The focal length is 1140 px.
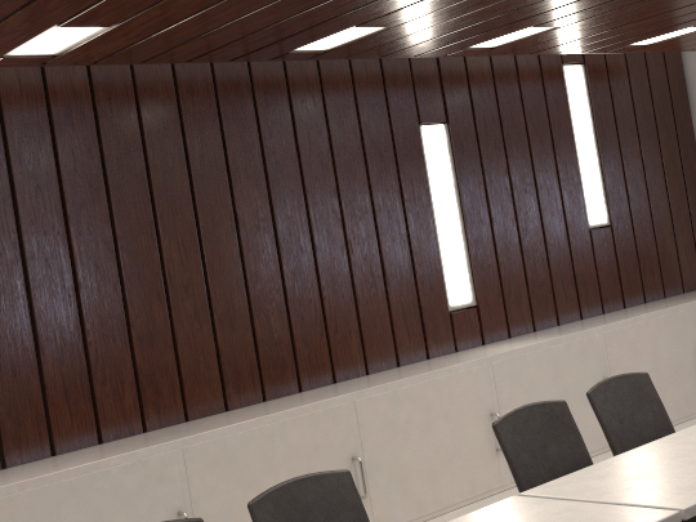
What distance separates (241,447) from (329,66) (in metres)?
2.14

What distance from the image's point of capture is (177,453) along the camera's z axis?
479 centimetres

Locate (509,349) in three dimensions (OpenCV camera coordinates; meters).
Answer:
(0.86, 0.47, 6.11)

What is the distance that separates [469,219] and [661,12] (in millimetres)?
1655

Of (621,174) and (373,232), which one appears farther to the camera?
(621,174)

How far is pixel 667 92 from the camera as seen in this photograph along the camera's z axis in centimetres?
788

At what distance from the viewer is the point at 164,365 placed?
207 inches

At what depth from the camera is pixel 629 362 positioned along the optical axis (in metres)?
6.70

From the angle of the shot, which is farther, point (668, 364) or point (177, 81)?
point (668, 364)

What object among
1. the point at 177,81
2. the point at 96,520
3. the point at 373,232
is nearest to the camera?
the point at 96,520

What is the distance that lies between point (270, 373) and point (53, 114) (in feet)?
5.30

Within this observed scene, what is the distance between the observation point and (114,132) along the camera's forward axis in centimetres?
520

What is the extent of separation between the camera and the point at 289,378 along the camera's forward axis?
5682mm

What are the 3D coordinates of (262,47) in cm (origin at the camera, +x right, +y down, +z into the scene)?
(-36, -91, 482)

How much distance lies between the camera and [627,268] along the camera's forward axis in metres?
7.43

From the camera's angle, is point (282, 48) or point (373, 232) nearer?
point (282, 48)

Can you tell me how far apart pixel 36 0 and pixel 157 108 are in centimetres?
190

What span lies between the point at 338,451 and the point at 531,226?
2.24 meters

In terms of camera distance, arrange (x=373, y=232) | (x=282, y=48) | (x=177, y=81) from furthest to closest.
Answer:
(x=373, y=232), (x=177, y=81), (x=282, y=48)

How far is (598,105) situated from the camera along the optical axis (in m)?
7.40

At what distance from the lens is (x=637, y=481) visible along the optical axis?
3.30m

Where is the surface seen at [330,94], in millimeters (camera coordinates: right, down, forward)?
(-92, -878, 6005)

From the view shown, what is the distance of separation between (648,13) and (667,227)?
254 cm
